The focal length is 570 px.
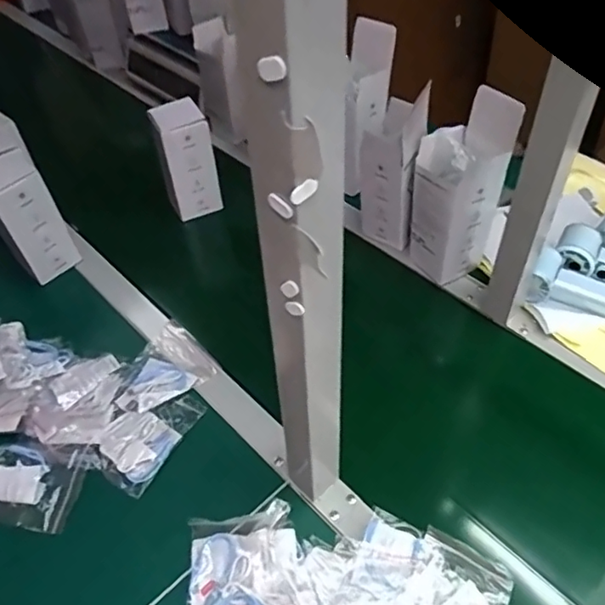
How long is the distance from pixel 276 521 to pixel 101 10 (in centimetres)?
112.3

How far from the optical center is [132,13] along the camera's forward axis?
1.072 metres

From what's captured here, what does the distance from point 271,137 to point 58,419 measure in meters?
0.496

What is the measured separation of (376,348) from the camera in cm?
95.7

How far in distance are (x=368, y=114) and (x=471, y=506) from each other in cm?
74.5

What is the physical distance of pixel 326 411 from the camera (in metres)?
0.487

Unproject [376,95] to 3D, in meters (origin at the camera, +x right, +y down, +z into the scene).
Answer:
(0.106, -0.299, 0.817)

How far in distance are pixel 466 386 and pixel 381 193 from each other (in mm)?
380

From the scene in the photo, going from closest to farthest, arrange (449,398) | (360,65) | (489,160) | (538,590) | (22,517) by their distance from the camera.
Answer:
1. (538,590)
2. (22,517)
3. (489,160)
4. (360,65)
5. (449,398)

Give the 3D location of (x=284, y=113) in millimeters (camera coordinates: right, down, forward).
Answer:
(-9, -89, 266)

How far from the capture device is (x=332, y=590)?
1.682 feet

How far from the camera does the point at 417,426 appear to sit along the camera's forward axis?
0.993m

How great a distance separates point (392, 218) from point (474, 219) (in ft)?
0.397

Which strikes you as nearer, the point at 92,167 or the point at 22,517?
the point at 22,517

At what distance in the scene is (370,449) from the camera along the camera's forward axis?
40.01 inches

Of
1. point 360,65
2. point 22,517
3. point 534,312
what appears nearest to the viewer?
point 22,517

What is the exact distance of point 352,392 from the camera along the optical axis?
983mm

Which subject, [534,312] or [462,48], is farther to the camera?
[462,48]

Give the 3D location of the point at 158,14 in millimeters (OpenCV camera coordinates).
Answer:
(-280, -559, 1101)

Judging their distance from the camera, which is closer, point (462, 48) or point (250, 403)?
point (250, 403)

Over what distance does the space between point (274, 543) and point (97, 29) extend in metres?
1.153

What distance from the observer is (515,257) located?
0.653 m

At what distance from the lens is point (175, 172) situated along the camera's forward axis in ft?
2.772
